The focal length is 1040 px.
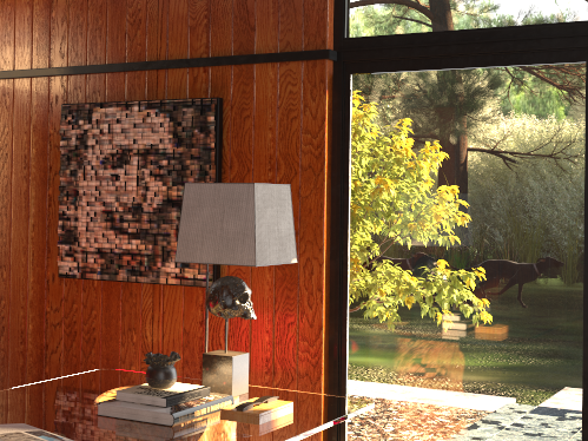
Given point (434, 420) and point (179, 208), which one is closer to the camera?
point (434, 420)

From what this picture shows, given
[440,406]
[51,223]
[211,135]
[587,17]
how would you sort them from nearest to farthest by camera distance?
[587,17], [440,406], [211,135], [51,223]

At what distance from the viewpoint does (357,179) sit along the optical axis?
181 inches

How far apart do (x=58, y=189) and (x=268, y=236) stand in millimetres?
2031

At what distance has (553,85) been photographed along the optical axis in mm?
4242

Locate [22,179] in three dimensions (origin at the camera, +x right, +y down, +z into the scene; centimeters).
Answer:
(-141, -21, 532)

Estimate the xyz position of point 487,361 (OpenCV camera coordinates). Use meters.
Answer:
(0.78, 0.57, 4.37)

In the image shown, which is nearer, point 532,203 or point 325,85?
point 532,203

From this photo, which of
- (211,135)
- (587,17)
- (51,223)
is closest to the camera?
(587,17)

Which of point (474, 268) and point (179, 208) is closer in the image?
point (474, 268)

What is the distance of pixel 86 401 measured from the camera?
3.43 m

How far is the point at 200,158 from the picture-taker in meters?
4.77

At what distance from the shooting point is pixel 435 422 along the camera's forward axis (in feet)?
14.6

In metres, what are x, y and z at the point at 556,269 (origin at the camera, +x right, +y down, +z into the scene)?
(1.03, 0.19, 4.24)

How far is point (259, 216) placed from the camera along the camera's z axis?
11.4 ft

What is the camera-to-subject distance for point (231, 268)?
15.7 feet

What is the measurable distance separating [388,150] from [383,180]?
0.13 m

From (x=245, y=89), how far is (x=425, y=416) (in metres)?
1.63

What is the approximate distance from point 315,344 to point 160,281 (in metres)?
0.80

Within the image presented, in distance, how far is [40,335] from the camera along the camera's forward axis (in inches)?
208

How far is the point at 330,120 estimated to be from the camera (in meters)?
4.62

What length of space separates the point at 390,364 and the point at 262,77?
139 cm

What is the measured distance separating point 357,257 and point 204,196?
1.23 meters
